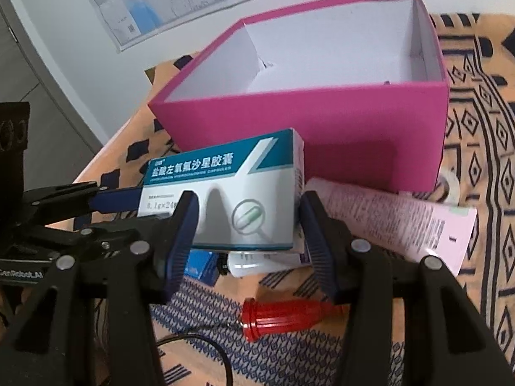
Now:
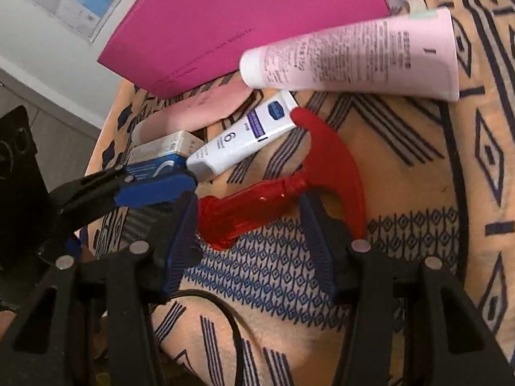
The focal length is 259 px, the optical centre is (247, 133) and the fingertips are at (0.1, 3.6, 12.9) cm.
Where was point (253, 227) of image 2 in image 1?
[282, 330]
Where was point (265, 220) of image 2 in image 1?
[292, 327]
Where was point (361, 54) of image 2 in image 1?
[407, 228]
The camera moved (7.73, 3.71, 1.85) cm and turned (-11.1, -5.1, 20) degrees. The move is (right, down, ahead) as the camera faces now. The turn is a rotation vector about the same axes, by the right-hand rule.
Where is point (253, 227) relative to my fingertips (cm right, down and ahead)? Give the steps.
Match in image 1: (282, 330)
Lens distortion: too large to triangulate
Estimated depth ≈ 13.9 cm
Right of the camera ≈ 0.4 cm
Down from the camera ≈ 5.4 cm
Offset = (right, down, depth) - fingertips = (0.4, 5.4, 13.9) - (0.1, 3.6, 12.9) = (0.3, 1.8, 1.0) cm
Would the fingertips close on that exact spot? no
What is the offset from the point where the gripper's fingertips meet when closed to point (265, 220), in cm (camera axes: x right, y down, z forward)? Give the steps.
Match in image 1: (292, 327)
Lens distortion: too large to triangulate
Estimated depth ≈ 13.6 cm
Right of the camera ≈ 1.0 cm
Down from the camera ≈ 4.8 cm
Offset = (right, down, depth) - fingertips = (1.0, 4.8, 13.6) - (0.1, 3.6, 12.9) = (0.9, 1.2, 0.7) cm
Would the fingertips close on that exact spot? maybe
